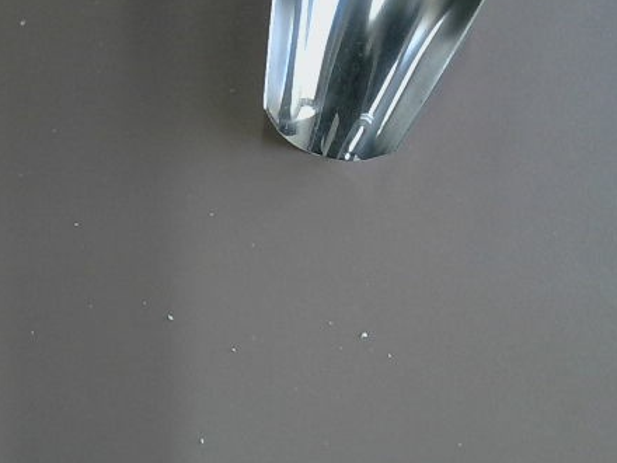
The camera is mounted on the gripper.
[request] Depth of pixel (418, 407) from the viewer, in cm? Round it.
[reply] around 35 centimetres
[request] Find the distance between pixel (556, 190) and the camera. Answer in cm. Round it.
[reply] around 34 centimetres
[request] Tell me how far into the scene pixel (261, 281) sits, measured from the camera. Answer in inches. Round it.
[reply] around 13 inches
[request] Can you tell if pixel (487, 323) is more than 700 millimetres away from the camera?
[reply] no
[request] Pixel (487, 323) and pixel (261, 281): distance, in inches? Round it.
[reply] around 5 inches
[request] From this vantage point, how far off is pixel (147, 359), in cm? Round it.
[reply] around 34 centimetres
